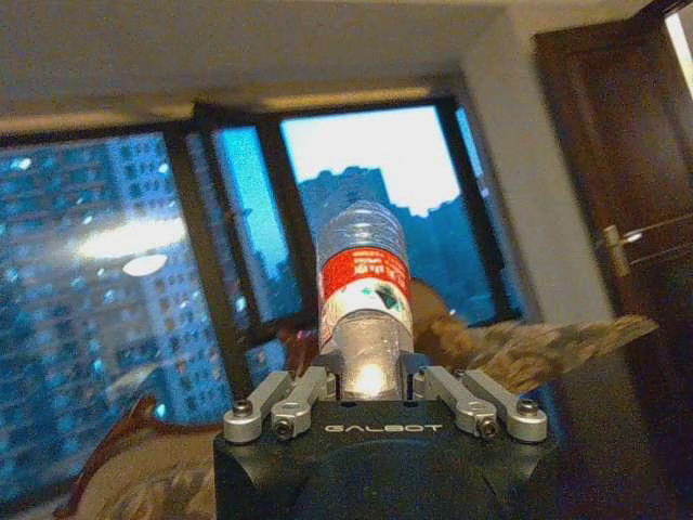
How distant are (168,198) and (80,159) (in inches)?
16.94

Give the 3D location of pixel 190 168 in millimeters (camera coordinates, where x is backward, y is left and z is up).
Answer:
(-2200, 808, 497)

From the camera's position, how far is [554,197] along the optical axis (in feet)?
7.009

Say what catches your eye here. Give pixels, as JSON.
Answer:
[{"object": "bottle", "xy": [364, 281]}]

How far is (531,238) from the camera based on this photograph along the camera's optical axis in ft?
7.689

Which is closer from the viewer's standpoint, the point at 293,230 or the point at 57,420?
the point at 57,420

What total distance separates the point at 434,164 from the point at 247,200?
51.23 inches

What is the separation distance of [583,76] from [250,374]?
2.209 meters

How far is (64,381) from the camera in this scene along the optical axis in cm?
185.7

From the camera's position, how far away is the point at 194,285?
2.130 m

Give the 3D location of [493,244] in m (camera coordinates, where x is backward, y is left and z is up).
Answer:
(-2.823, -0.972, 0.136)

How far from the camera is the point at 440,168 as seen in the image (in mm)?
2858

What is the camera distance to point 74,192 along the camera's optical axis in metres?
2.018

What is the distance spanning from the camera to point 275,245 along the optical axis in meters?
2.301

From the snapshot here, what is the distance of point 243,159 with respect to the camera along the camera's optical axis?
2318 millimetres

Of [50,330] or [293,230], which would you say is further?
[293,230]

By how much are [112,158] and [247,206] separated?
0.694 m
